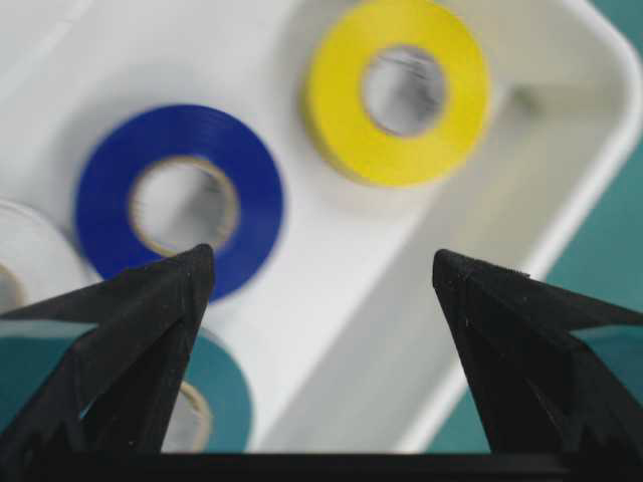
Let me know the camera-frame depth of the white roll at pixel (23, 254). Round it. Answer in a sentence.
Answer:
In camera coordinates, the white roll at pixel (23, 254) has a depth of 22 centimeters.
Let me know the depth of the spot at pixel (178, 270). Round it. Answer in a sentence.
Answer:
In camera coordinates, the spot at pixel (178, 270) has a depth of 15 centimeters.
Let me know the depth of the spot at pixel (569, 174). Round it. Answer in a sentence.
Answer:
In camera coordinates, the spot at pixel (569, 174) has a depth of 25 centimeters.
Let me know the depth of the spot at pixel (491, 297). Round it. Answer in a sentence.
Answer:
In camera coordinates, the spot at pixel (491, 297) has a depth of 12 centimeters.
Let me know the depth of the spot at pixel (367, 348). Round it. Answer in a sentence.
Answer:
In camera coordinates, the spot at pixel (367, 348) has a depth of 27 centimeters.
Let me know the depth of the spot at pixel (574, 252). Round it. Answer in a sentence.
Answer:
In camera coordinates, the spot at pixel (574, 252) has a depth of 30 centimeters.
